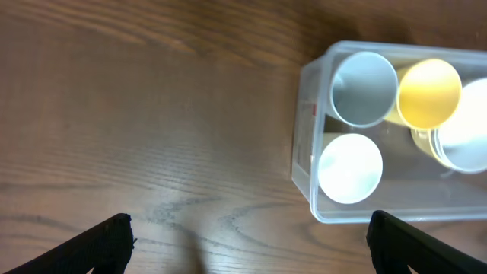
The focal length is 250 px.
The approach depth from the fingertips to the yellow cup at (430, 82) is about 21.0 cm.
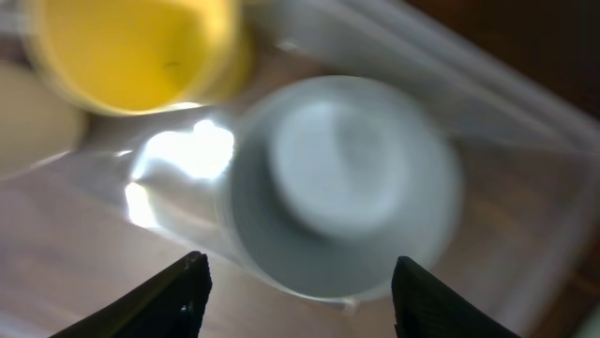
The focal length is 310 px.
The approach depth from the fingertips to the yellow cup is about 7.0 cm.
